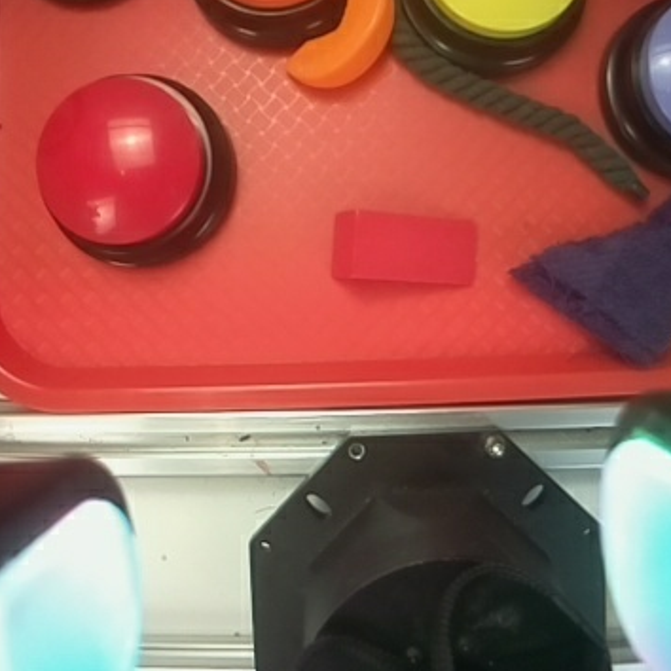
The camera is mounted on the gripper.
Operator: How wide is the red button, so I know how far to open the claw (millimetres)?
Robot: ~73 millimetres
Operator: What is the depth value of the red button (millimetres)?
Robot: ~254 millimetres
